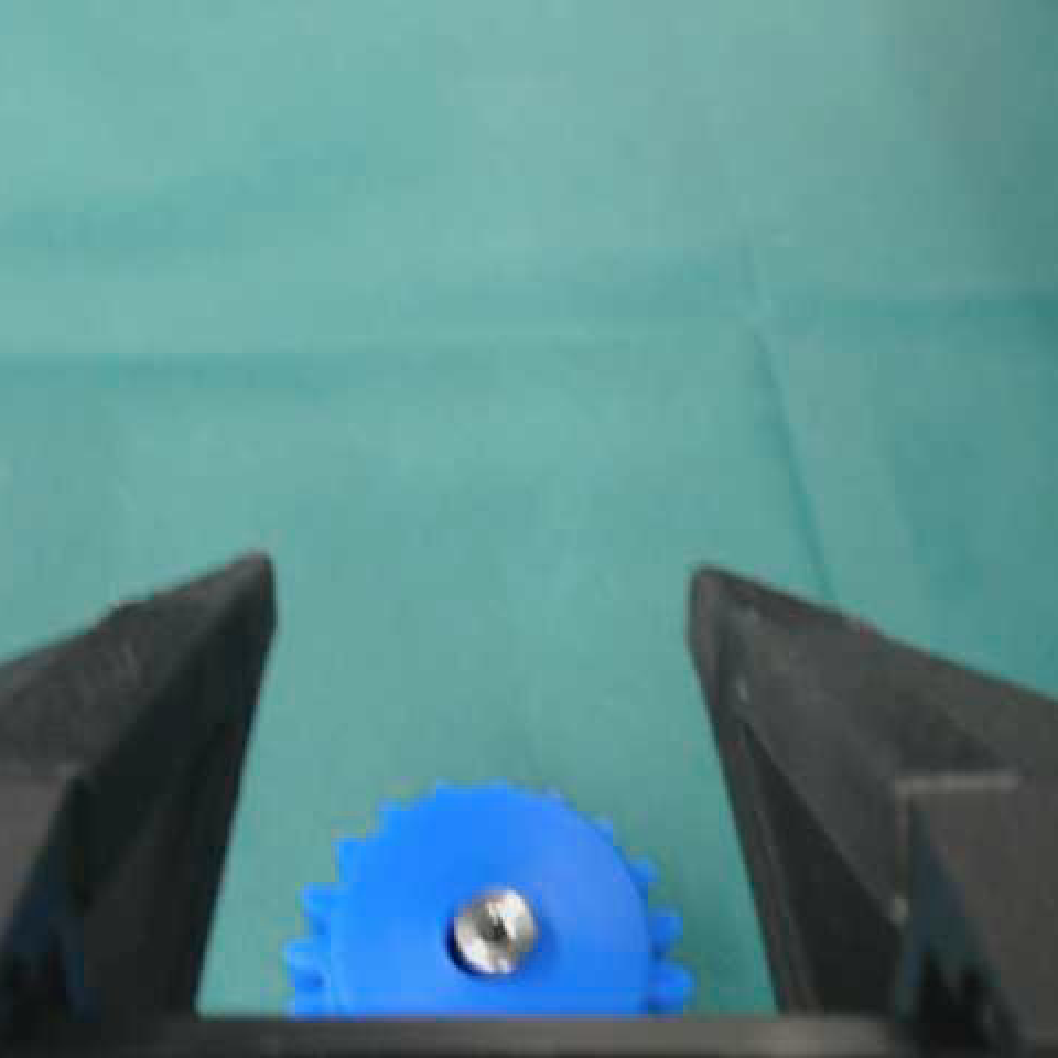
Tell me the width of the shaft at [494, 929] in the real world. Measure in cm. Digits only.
1.3
